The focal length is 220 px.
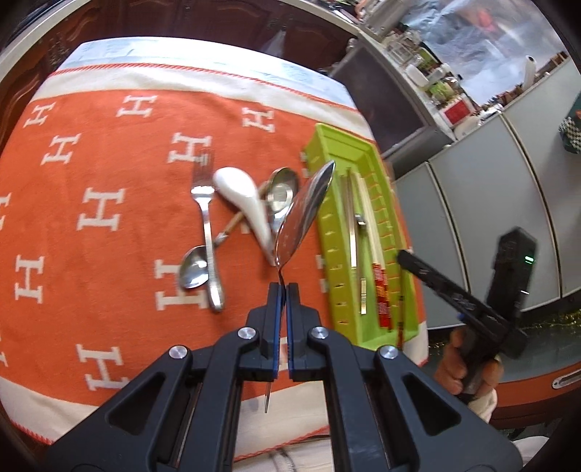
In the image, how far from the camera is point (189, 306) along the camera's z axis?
0.177 m

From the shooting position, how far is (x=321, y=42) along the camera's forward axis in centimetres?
76.7

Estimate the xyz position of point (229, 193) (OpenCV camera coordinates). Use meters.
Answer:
(-0.055, -0.035, 0.217)

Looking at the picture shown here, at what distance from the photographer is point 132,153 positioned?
0.194 metres

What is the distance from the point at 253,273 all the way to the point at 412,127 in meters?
0.744

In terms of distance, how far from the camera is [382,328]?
0.872ft

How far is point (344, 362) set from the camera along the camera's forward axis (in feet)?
0.202

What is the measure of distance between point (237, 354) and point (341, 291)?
6.98 inches

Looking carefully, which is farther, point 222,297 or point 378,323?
point 378,323

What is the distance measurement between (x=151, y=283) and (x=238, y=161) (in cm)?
16.5

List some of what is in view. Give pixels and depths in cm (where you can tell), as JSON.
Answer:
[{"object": "fork", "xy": [206, 218], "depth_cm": 20.9}, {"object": "orange cloth", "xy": [109, 218], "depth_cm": 16.4}, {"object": "white ceramic spoon", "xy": [243, 198], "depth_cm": 21.6}, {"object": "large steel spoon", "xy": [305, 214]}, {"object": "green tray", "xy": [329, 225], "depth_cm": 25.3}]

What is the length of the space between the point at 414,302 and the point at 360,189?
0.617 ft

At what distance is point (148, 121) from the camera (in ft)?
0.700

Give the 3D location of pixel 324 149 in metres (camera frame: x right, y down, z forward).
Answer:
(0.049, -0.098, 0.262)

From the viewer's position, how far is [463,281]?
51.3 cm

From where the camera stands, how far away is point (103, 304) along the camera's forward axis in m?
0.138

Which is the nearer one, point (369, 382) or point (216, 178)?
point (369, 382)

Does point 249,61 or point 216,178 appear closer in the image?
point 216,178
